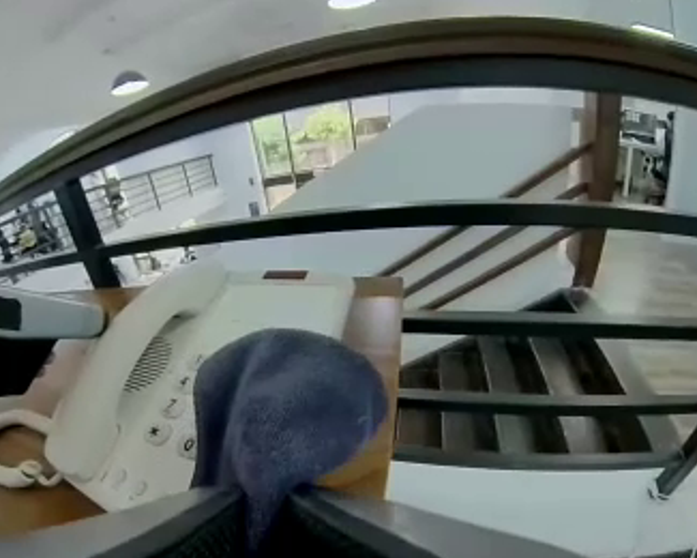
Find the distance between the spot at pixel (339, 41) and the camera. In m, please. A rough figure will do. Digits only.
0.4

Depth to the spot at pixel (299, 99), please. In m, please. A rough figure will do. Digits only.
0.4

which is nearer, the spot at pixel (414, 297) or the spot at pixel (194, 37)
spot at pixel (414, 297)

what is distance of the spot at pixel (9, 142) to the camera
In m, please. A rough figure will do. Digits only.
4.3

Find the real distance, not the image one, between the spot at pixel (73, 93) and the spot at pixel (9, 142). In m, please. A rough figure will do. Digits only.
1.8

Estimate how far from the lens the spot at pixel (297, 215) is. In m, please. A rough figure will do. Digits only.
0.5

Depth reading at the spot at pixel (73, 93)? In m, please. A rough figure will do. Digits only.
4.6

